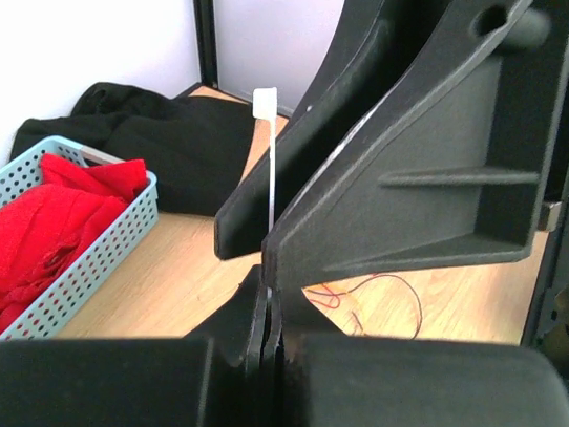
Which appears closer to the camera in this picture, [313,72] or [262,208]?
[262,208]

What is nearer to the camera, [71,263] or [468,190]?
[468,190]

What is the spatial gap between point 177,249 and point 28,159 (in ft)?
0.85

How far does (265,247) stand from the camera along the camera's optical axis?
97 mm

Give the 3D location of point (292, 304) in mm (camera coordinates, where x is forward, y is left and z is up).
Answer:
(100, -2, -22)

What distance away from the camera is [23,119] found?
60.6 cm

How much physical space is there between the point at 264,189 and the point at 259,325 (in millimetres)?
44

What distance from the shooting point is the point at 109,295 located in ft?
1.74

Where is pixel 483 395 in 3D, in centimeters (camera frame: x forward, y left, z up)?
(3.2, -1.5, -1.4)

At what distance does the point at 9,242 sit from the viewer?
514 millimetres

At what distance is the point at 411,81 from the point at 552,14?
0.04 m

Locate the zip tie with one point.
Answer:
(273, 177)

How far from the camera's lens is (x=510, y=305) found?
21.84 inches

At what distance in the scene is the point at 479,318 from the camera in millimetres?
539

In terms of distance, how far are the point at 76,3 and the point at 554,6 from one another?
686 mm

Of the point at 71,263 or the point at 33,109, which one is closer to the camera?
the point at 71,263

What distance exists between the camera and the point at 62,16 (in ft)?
1.97

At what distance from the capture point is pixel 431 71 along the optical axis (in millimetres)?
103
